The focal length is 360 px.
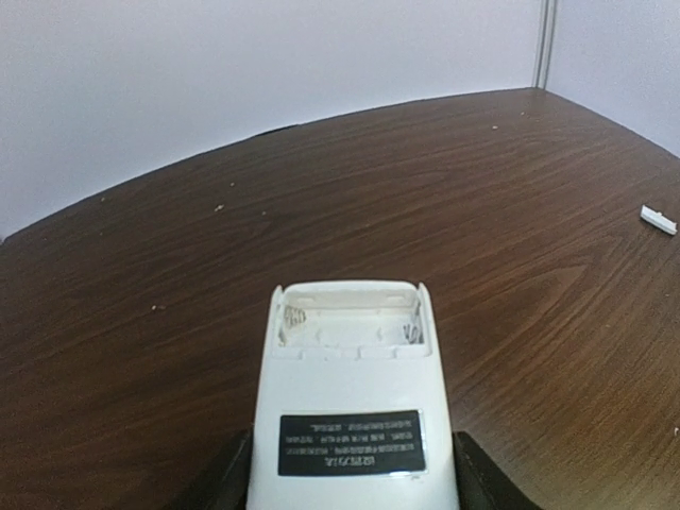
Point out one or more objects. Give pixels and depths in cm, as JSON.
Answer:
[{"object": "smooth white rectangular remote control", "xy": [349, 361], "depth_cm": 10.0}]

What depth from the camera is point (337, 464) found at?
0.078m

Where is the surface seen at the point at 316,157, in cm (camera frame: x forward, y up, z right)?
(43.5, 13.6, -4.1)

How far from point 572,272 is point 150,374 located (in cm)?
34.3

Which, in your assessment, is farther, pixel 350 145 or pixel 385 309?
pixel 350 145

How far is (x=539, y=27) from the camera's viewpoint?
62.1cm

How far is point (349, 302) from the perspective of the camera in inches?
4.89

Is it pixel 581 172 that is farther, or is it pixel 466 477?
pixel 581 172

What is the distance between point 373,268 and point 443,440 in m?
0.206

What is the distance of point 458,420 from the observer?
0.188 metres

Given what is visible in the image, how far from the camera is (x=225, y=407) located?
0.202 m

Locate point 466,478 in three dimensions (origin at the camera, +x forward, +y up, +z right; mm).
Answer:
(73, -51, 28)

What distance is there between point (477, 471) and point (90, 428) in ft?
0.809

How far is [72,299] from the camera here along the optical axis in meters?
0.278

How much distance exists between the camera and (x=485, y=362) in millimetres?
215

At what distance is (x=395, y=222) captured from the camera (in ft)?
1.070

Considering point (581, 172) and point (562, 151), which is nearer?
point (581, 172)

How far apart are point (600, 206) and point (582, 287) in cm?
15.0
